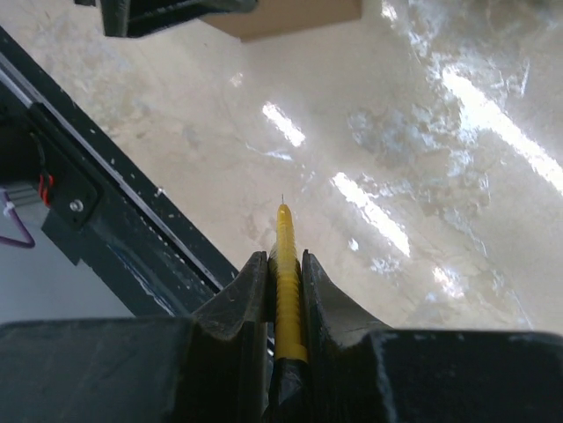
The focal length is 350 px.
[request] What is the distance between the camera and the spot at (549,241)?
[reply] 24.9cm
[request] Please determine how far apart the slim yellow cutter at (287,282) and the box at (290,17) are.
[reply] 23.2cm
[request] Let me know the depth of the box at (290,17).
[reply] 26.7cm
